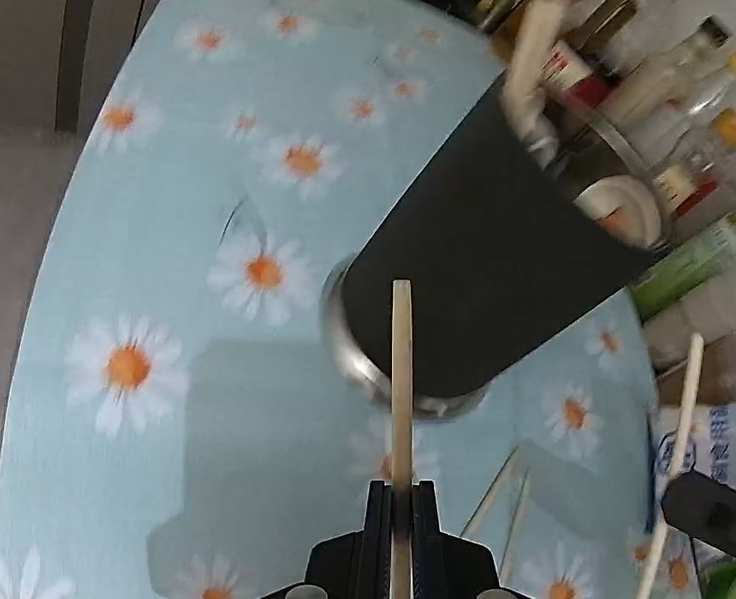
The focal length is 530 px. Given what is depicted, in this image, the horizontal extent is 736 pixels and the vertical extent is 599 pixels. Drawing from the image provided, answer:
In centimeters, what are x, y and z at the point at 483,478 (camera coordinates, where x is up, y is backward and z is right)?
(-10.4, -29.2, 6.8)

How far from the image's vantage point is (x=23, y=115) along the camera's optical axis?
1.222 meters

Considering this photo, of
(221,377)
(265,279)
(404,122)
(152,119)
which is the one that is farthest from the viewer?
(404,122)

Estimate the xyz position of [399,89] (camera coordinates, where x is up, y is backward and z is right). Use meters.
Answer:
(0.205, -0.487, 0.027)

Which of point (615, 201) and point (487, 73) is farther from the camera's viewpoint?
point (487, 73)

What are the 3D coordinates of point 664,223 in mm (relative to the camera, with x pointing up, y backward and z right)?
(38, -213, 134)

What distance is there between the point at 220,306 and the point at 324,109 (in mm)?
213

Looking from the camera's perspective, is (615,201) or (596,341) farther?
(596,341)

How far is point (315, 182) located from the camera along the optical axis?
14.27 inches

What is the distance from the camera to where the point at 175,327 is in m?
0.260

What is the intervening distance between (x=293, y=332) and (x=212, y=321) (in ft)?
0.149

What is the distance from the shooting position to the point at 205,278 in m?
0.284

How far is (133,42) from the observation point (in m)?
1.117

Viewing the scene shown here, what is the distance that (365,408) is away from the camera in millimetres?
284

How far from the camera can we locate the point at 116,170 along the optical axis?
0.295m

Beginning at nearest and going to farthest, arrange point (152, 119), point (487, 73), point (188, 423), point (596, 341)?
point (188, 423) → point (152, 119) → point (596, 341) → point (487, 73)

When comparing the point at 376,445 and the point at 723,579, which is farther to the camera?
the point at 723,579

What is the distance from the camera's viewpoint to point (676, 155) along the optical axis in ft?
1.284

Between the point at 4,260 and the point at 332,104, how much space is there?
3.633 feet

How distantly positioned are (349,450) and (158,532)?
0.352 ft

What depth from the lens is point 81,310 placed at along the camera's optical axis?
24.1 centimetres

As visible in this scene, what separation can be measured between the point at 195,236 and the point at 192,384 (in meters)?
0.092

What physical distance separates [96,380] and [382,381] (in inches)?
5.95
